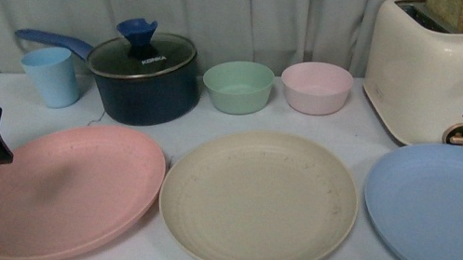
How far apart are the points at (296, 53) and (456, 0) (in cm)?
26.3
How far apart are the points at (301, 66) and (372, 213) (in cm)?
33.1
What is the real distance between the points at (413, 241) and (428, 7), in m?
0.362
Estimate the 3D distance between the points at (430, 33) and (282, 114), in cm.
25.0
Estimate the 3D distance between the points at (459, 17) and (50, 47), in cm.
63.9
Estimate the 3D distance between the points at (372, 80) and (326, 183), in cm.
24.7
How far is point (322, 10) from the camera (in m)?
0.608
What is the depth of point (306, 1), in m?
0.589
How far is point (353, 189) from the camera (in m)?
0.421
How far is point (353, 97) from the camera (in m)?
0.639
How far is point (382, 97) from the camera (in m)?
0.569
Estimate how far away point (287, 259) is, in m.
0.373
